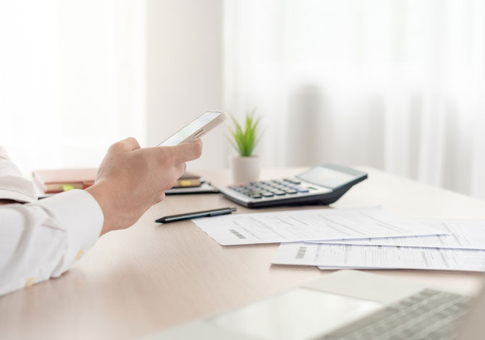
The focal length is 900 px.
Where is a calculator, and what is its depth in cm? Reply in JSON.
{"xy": [297, 187], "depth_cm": 117.5}
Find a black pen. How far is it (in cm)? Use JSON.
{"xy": [196, 214], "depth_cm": 105.3}
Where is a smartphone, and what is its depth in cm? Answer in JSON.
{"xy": [195, 128], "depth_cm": 100.3}
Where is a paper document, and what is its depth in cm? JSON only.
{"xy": [309, 225], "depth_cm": 101.7}
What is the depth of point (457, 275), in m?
0.838
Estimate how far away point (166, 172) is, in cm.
92.5
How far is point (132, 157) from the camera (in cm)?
91.4
